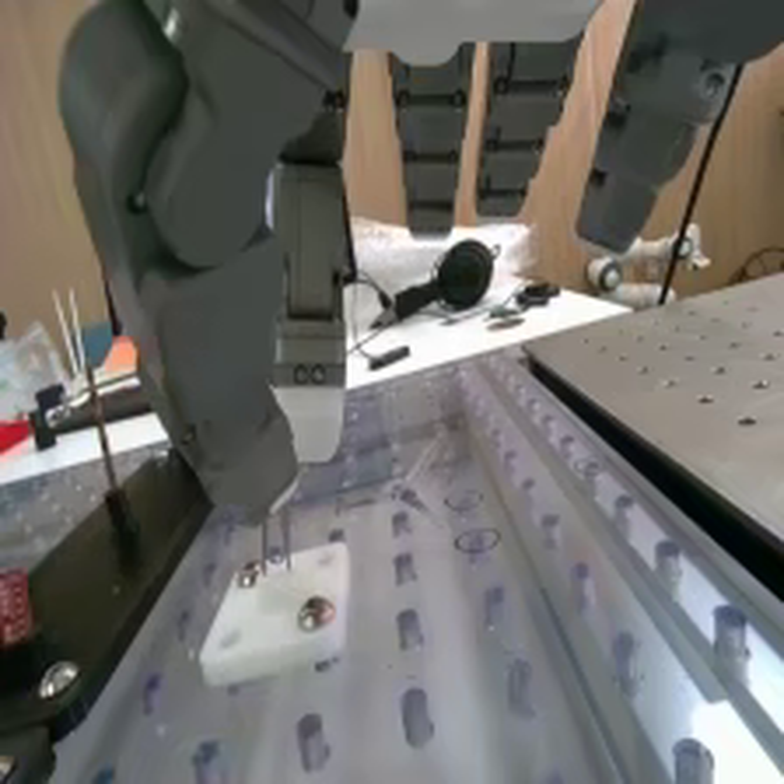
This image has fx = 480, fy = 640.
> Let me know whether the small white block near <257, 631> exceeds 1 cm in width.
Yes
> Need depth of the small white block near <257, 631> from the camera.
The small white block near <257, 631> sits about 13 cm away.
